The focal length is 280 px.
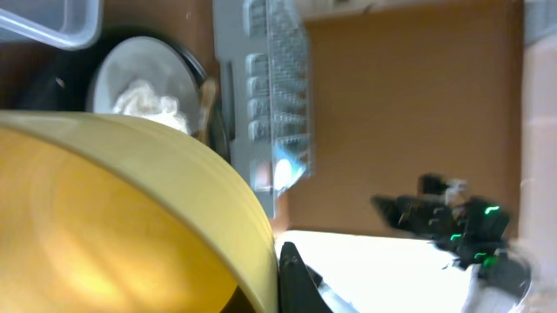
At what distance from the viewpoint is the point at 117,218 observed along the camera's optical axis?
0.390 feet

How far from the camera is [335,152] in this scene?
1090 millimetres

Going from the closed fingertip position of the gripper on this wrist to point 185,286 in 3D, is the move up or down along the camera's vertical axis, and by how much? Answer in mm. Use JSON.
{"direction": "down", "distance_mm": 26}

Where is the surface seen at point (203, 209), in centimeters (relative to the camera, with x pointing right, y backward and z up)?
(-1.8, -6.6, -1.2)

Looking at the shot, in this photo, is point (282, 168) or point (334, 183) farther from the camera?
point (334, 183)

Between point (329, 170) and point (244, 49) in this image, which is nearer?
point (244, 49)

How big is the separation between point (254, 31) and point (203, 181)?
1.605 ft

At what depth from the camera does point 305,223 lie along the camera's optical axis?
114.2 cm

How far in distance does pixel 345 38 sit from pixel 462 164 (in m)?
0.614

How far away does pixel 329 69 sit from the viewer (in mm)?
1073

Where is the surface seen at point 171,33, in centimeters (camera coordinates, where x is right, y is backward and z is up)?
(-15.0, -39.4, 17.3)

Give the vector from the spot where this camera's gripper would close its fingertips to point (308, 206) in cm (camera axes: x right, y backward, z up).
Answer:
(11.9, -103.9, -16.6)

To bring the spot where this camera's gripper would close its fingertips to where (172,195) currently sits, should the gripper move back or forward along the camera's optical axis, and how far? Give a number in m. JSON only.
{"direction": "back", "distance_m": 0.034}

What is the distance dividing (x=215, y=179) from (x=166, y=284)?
0.265 feet

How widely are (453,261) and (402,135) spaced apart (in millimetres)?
580

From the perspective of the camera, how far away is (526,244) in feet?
3.101

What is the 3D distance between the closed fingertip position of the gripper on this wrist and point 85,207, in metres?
0.080

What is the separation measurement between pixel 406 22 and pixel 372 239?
0.796 m

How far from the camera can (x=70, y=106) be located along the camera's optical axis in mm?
242

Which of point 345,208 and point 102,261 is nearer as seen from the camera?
point 102,261

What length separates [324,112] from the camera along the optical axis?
1.090m

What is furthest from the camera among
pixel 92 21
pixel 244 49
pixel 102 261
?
pixel 244 49

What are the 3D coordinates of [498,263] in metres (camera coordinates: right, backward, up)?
(0.386, -0.492, -0.187)

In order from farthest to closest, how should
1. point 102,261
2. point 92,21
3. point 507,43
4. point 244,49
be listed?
point 507,43
point 244,49
point 92,21
point 102,261

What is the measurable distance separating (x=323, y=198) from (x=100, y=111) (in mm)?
940

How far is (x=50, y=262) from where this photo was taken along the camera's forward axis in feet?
0.361

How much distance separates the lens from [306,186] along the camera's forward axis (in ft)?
3.708
